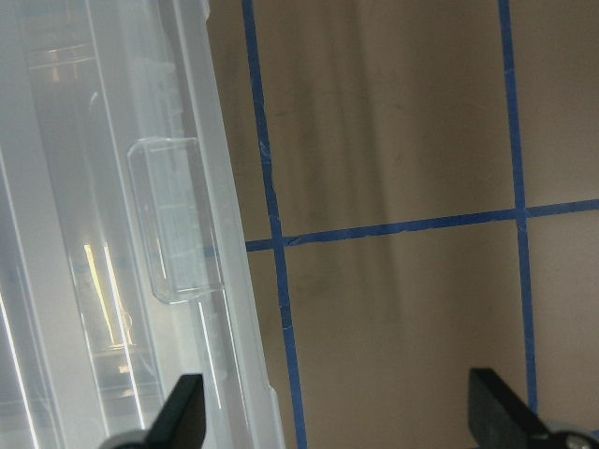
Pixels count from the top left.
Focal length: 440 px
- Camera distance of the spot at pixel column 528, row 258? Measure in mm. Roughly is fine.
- About 424 millimeters from the camera.
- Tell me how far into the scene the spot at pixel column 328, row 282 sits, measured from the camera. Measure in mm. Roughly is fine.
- 420 millimeters from the camera.
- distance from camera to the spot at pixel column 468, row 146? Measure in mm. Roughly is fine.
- I'd estimate 412 millimeters.
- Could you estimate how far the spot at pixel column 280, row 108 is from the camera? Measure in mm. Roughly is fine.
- 403 millimeters from the camera.
